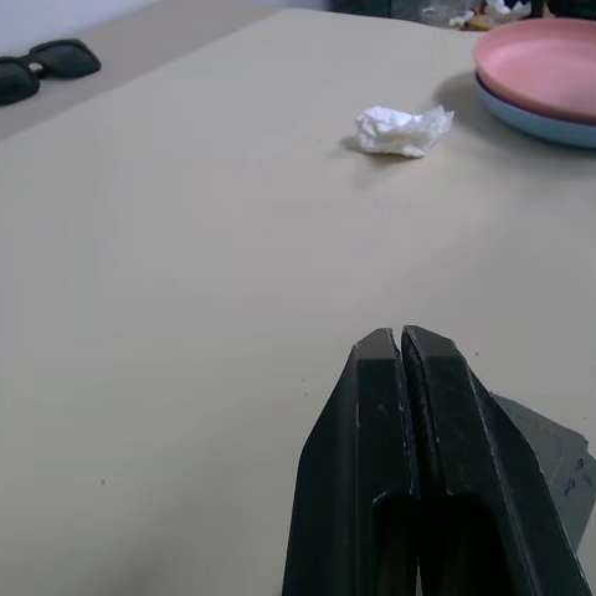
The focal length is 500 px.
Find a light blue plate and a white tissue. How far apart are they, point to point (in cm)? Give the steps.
Light blue plate: pixel (556, 130), depth ≈ 36.8 cm
White tissue: pixel (385, 130), depth ≈ 35.8 cm
Offset across the image ≈ 12.9 cm
Depth offset = 36.8 - 35.8 = 1.0 cm
Distance = √(offset across the image² + depth offset²) = √(12.9² + 1.0²) = 12.9 cm
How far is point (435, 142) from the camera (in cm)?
37.4
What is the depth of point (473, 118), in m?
0.407
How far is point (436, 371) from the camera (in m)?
0.074
